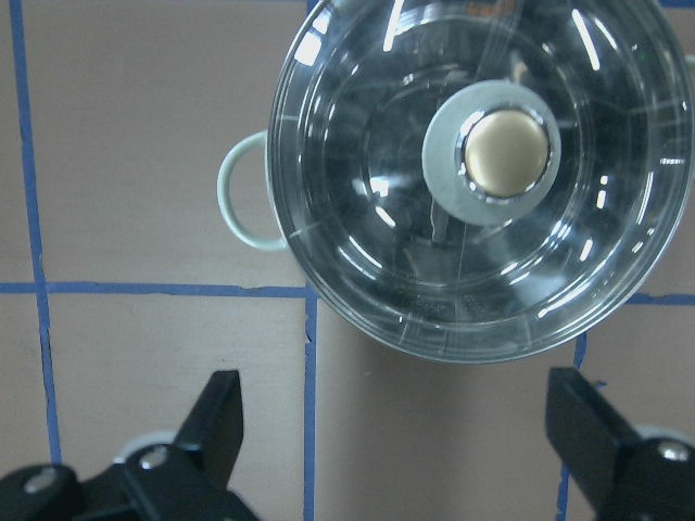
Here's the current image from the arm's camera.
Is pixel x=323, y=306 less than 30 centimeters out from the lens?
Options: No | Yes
No
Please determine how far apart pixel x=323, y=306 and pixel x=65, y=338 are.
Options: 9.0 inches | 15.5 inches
9.0 inches
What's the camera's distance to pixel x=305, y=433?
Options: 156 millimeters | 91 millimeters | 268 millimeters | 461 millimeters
461 millimeters
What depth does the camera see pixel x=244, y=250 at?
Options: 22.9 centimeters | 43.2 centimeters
43.2 centimeters
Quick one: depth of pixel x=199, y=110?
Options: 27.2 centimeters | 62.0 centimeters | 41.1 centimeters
41.1 centimeters
